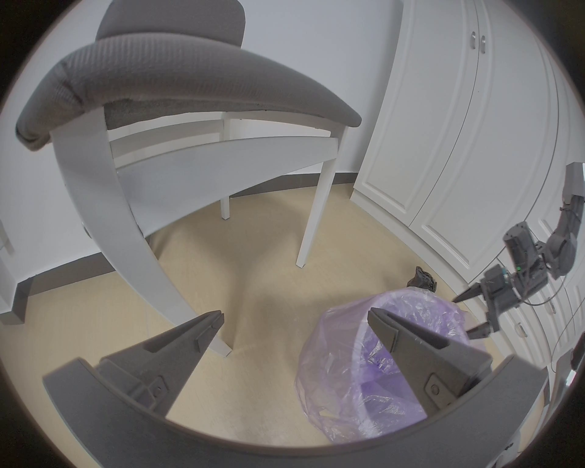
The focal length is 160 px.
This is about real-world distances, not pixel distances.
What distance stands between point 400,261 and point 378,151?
55.4 centimetres

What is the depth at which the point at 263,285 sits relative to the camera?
44.6 cm

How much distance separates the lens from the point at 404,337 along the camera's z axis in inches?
2.07

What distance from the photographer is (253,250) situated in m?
0.537

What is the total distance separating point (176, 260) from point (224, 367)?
1.162 feet

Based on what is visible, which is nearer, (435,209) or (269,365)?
(269,365)

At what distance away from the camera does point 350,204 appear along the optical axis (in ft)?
3.011

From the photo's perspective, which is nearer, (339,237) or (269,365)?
(269,365)

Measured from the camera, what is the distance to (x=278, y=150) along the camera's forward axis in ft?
0.443

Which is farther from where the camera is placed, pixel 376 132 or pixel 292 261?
pixel 376 132

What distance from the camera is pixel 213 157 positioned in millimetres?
84

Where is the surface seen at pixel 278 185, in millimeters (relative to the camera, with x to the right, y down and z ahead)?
(-74, -276, 860)

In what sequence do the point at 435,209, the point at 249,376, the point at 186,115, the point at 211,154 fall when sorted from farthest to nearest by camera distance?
the point at 435,209
the point at 186,115
the point at 249,376
the point at 211,154

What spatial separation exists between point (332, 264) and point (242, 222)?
393mm

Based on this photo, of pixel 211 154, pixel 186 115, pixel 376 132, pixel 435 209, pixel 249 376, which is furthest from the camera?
pixel 376 132

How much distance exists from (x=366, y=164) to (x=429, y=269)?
2.078 feet

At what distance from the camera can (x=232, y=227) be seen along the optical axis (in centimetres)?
60.6

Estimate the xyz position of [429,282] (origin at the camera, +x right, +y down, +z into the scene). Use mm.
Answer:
(389, 136, 348)

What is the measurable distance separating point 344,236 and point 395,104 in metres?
0.688

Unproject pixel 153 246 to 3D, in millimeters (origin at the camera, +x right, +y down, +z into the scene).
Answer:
(-500, 45, 459)

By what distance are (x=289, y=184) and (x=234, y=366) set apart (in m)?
0.859

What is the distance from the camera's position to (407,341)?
5.0 cm

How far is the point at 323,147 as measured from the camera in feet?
0.707
